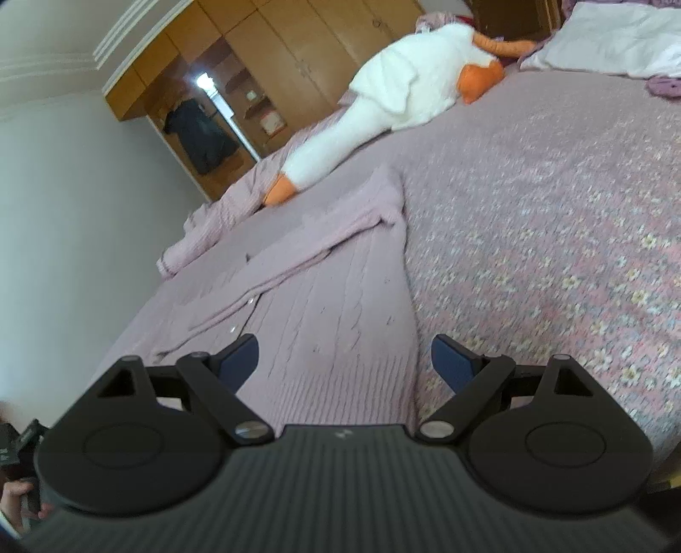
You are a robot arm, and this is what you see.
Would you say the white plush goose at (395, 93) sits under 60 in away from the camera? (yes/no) Yes
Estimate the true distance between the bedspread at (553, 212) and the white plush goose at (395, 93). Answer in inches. 29.5 in
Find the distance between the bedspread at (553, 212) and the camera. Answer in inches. 8.4 in
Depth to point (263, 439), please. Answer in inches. 2.1 in
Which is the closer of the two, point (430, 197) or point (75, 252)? Point (430, 197)
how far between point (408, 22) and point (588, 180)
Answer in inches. 113.8 in
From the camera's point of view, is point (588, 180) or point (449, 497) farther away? Point (588, 180)
